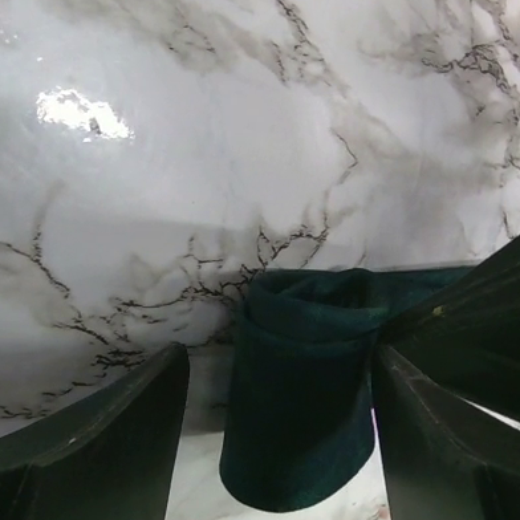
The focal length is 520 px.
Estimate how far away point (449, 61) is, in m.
0.208
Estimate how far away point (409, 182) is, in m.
0.208
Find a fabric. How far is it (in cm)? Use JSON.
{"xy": [299, 437], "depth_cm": 14.4}
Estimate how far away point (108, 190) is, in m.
0.129
